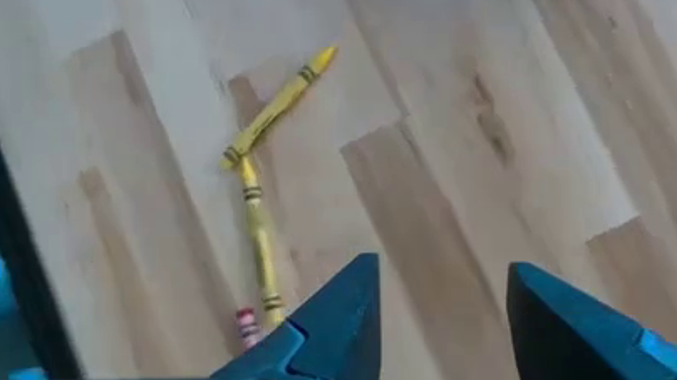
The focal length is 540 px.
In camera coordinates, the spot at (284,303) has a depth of 30.7 cm.
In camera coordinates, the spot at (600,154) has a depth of 28.1 cm.
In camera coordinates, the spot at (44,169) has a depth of 34.0 cm.
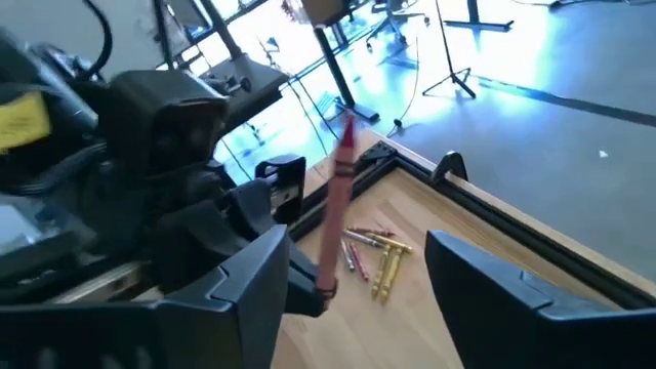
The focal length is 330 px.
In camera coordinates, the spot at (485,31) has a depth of 280.9 cm.
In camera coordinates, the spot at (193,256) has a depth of 15.9 cm.
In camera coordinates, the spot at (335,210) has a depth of 13.3 cm.
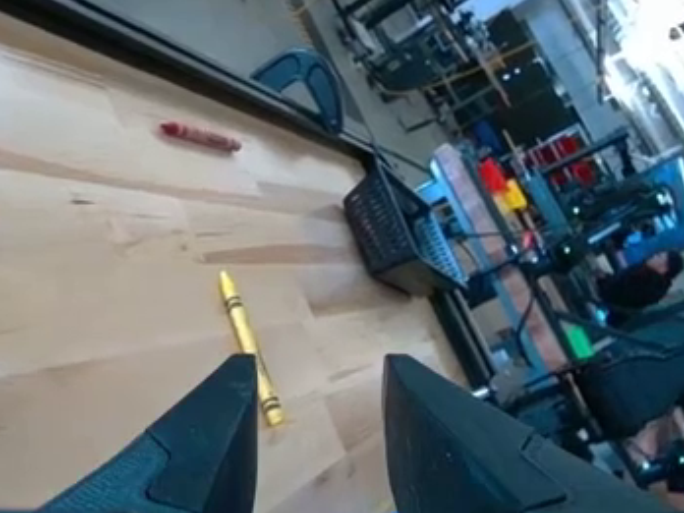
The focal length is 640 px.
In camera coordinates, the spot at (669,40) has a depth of 437.2 cm.
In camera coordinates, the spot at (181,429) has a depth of 7.3 cm.
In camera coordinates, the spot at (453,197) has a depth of 197.2 cm.
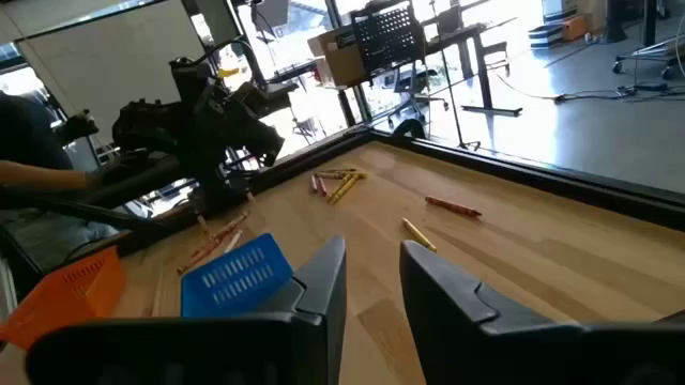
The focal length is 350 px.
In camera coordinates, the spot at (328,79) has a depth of 257.0 cm.
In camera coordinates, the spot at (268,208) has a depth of 66.6 cm.
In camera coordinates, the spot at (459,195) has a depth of 48.4 cm.
